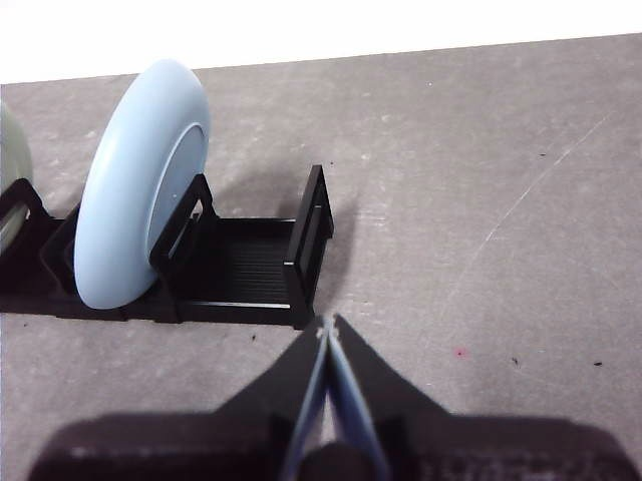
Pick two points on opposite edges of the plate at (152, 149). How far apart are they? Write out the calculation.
True span ~ 18.0 cm
Opposite edges: (87, 304), (188, 70)
Apparent span = sqrt((188 - 87)**2 + (304 - 70)**2) = 255 px
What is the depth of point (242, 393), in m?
0.09
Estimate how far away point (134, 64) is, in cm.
80.4
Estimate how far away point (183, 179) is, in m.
0.37
